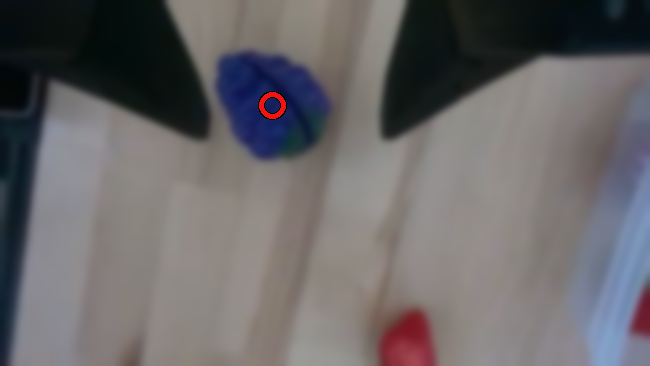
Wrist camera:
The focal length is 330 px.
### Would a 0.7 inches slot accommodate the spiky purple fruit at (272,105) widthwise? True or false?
False

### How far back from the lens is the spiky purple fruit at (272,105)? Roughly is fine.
~6 inches

